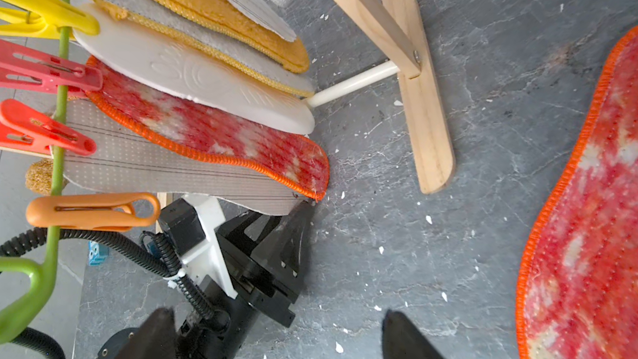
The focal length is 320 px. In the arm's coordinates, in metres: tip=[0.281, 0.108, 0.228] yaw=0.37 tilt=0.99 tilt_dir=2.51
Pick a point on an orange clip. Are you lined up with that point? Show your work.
Orange clip: at (86, 210)
Spot straight below the gripper: (460, 282)
Offset right in the image ≈ -0.110 m
Offset up in the image ≈ 0.037 m
Image right, in the arm's axes = (cos(yaw), sin(yaw)) = (cos(0.37), sin(0.37)) = (0.932, 0.362)
Image up, in the arm's axes = (-sin(yaw), cos(yaw)) = (-0.362, 0.932)
Move = offset right * image right + offset up * image up = -0.110 * (0.932, 0.362) + 0.037 * (-0.362, 0.932) = (-0.116, -0.005) m
Goal = tip + move = (0.281, 0.108) + (-0.116, -0.005) = (0.165, 0.103) m
Length of the move = sqrt((-0.116)^2 + (-0.005)^2) = 0.116 m
Lined up (within 0.02 m)? 0.116 >= 0.02, so no
